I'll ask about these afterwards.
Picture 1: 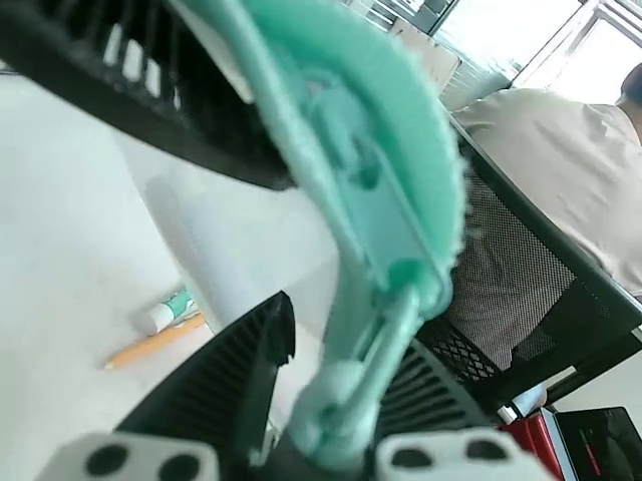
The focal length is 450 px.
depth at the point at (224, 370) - 101 millimeters
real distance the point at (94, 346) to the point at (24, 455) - 77 millimeters
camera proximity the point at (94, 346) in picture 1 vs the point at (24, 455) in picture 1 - the point at (24, 455) in picture 1
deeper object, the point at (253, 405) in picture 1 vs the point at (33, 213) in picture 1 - the point at (33, 213) in picture 1
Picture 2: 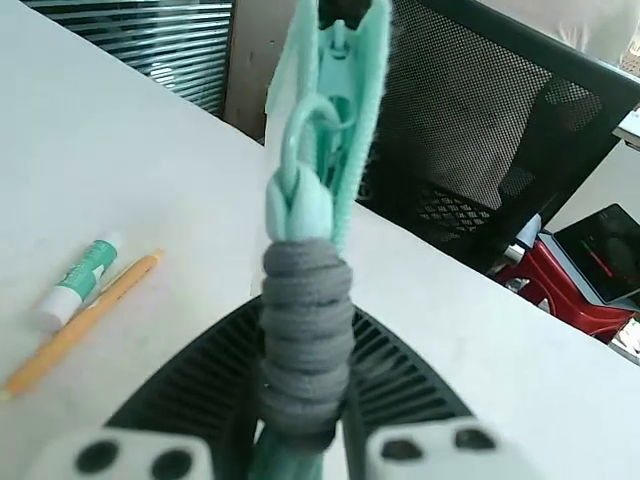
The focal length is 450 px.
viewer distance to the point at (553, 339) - 486 millimeters
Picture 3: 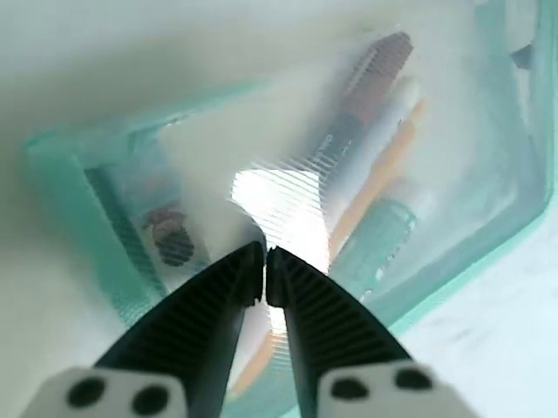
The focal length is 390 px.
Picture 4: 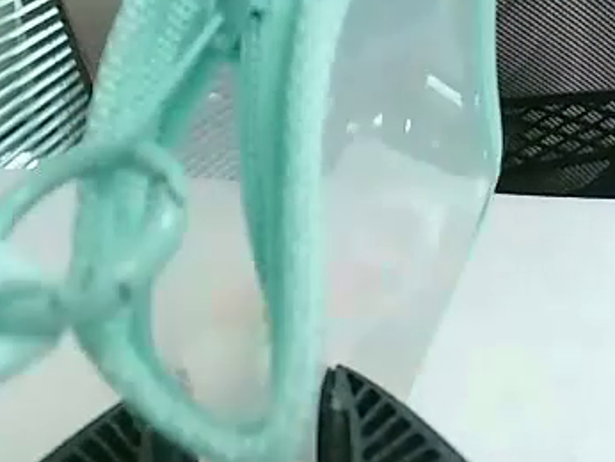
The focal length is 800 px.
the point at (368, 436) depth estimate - 120 millimeters
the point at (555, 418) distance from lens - 353 millimeters
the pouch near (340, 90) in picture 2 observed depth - 112 millimeters
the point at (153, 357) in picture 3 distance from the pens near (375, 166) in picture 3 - 129 millimeters
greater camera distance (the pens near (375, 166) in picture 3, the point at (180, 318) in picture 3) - the pens near (375, 166) in picture 3
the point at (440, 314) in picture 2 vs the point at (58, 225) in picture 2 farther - the point at (440, 314) in picture 2
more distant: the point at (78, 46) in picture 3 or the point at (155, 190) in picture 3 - the point at (155, 190) in picture 3
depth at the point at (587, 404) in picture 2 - 430 millimeters
